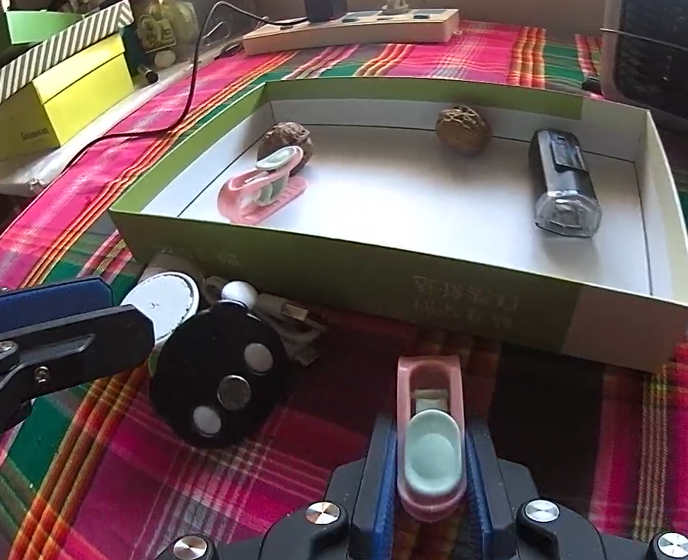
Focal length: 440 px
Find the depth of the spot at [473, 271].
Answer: 11.8 centimetres
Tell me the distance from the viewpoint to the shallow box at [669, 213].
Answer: 12.9 centimetres
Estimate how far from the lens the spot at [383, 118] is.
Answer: 25.5 centimetres
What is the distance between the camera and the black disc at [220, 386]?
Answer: 12.9 centimetres
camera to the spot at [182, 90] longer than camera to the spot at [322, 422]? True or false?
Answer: true
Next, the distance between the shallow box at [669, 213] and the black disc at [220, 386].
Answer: 17.0 centimetres
